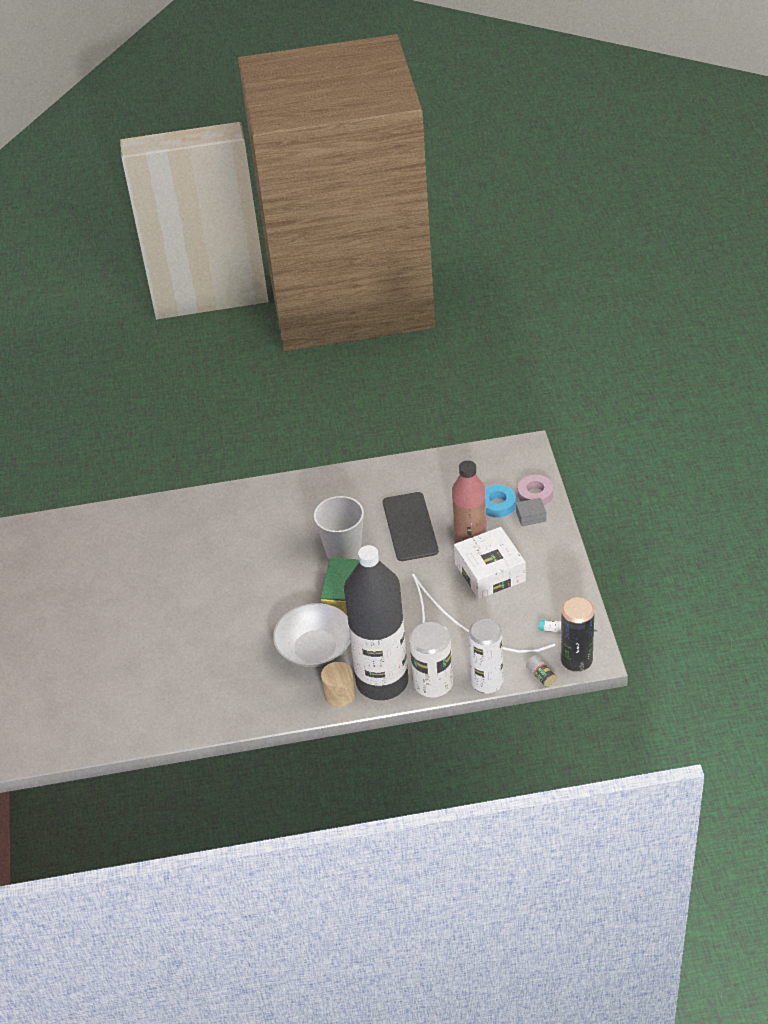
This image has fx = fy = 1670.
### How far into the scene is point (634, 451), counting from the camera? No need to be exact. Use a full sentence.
By my estimate, point (634, 451) is 4.1m from the camera.

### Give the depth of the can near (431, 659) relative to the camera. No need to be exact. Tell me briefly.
The can near (431, 659) appears at a camera distance of 2.7m.

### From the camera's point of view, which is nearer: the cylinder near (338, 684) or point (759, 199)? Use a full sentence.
Looking at the cylinder near (338, 684) and point (759, 199), the camera sits closer to the cylinder near (338, 684).

